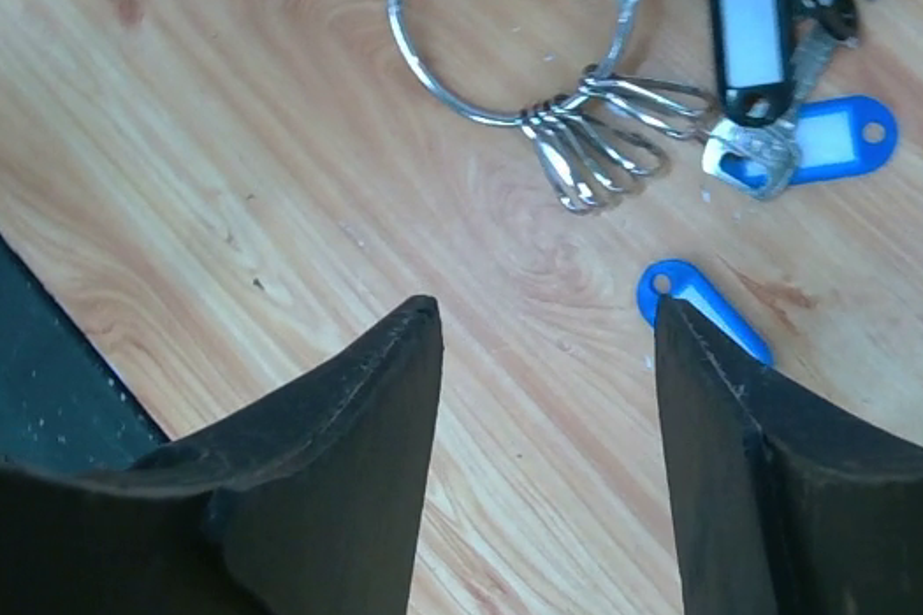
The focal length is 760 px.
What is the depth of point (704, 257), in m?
0.23
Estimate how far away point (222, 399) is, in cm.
28.5
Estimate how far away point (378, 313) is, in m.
0.26
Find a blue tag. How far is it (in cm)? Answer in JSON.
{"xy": [848, 125], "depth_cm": 20.9}
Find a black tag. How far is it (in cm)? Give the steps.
Position in the image: (749, 9)
Endpoints: (715, 42), (792, 40)
Apparent size = √((792 − 715)² + (42 − 40)²) = 77 px
Physical size ≈ 2.1 cm
Depth = focal length × physical size / apparent size = 760 × 2.1 / 77 = 20.7 cm
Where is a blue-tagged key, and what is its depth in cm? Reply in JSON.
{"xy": [672, 278], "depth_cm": 22.7}
